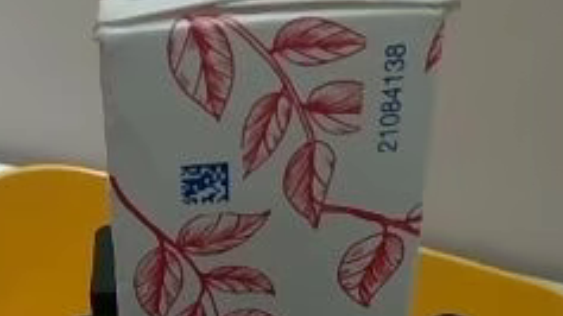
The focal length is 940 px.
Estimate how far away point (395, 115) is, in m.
0.102
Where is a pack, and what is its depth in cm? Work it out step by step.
Pixel: (257, 191)
Edge pixels: (106, 153), (426, 138)
Size in pixels = √((426 − 106)² + (153 − 138)²) = 320 px
Actual size ≈ 3.5 cm
Depth = focal length × actual size / size in pixels = 940 × 3.5 / 320 = 10.3 cm
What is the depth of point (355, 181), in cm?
10.6
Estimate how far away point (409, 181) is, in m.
0.107
